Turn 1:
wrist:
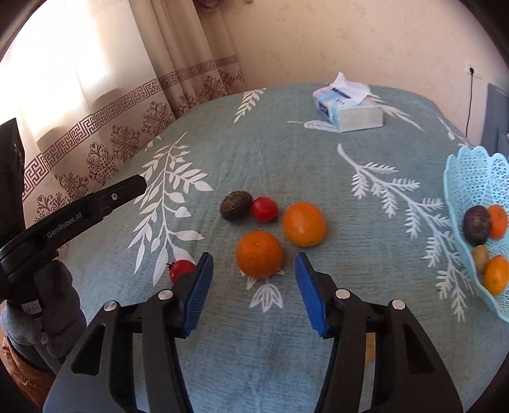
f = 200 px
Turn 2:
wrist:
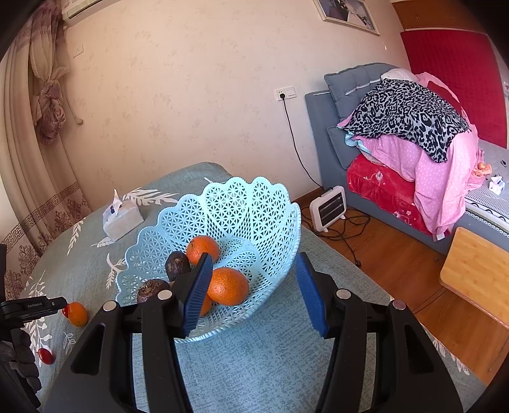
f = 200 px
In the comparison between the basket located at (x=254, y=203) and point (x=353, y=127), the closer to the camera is the basket located at (x=254, y=203).
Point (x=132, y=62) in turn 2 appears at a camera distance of 77.9 centimeters.
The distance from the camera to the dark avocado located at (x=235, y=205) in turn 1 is 20.0 centimeters.
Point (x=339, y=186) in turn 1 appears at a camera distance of 20.9 centimeters.
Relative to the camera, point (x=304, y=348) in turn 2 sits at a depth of 11.3 centimeters.
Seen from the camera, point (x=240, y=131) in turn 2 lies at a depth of 122.7 centimeters.
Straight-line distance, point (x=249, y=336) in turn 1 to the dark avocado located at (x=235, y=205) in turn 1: 12.5 centimeters.
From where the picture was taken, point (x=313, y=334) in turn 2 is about 12.0 centimeters away.
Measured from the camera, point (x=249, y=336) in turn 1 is 12.9 centimeters away.
